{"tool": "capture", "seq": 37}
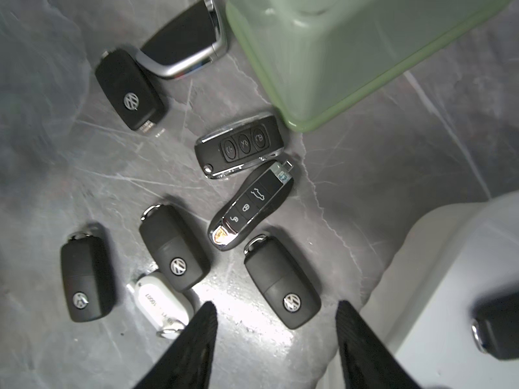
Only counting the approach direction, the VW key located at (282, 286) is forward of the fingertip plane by 5 centimetres.
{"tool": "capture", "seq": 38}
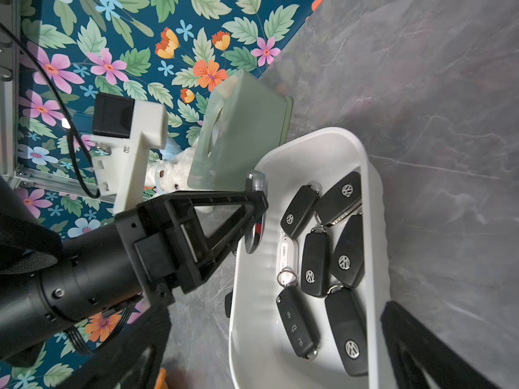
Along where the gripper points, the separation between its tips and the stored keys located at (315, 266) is 11 centimetres.
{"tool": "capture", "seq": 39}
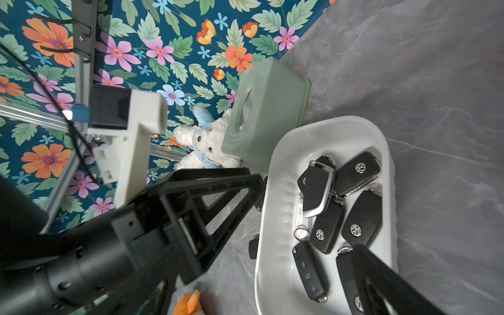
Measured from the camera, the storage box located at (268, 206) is 26 centimetres away.
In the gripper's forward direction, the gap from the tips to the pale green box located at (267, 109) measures 24 centimetres.
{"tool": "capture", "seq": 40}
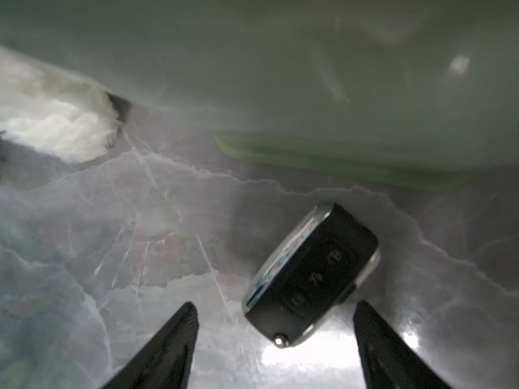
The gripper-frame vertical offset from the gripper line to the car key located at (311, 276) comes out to 2 centimetres up.
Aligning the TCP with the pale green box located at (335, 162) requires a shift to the right.
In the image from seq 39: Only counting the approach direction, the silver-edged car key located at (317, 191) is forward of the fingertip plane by 14 centimetres.
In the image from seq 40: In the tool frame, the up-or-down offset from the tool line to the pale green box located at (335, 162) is 5 centimetres up.
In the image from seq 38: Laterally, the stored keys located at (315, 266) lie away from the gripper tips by 5 centimetres right.
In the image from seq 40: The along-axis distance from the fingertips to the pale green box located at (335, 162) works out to 3 centimetres.
